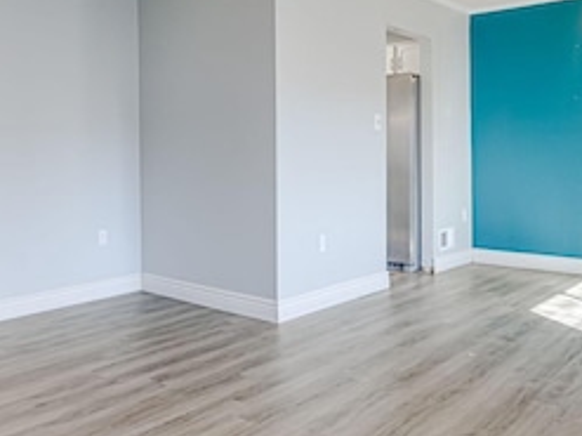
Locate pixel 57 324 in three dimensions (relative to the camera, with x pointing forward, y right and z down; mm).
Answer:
(4186, -1568, 694)

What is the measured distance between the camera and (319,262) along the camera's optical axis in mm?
4565

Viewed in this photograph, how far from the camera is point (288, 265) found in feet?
14.1

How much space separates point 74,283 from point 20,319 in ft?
1.65

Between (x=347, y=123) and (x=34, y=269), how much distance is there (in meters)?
2.53

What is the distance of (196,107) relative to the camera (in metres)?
4.57

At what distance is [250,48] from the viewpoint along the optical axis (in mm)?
4167

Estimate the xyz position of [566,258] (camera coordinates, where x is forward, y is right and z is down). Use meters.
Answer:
(6.07, 2.57, 0.35)

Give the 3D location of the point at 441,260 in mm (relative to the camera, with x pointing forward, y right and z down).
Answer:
(6106, 1418, 380)

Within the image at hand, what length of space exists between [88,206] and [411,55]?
3.35 meters

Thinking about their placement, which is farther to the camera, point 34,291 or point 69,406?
point 34,291

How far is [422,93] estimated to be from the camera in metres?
5.91

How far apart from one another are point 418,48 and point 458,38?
612mm

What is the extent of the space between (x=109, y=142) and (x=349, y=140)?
6.14ft

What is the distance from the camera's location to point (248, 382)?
10.6 feet

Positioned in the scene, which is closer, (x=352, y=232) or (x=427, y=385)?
(x=427, y=385)

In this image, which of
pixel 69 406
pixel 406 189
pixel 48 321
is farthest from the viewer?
pixel 406 189

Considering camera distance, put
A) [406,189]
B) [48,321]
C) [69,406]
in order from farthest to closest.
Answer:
[406,189] → [48,321] → [69,406]

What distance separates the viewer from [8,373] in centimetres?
329

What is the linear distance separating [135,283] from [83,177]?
0.99 m

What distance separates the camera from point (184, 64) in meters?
4.62

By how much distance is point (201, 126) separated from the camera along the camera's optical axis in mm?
4554

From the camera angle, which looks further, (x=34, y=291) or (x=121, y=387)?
(x=34, y=291)
